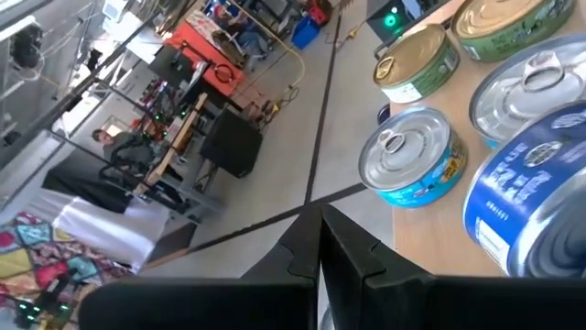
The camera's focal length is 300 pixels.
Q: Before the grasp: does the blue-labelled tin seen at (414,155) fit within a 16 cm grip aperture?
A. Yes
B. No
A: A
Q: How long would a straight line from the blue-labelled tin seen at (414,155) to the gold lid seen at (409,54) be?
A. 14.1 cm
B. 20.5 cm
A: A
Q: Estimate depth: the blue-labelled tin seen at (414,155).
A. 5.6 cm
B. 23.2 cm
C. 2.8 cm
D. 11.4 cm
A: B
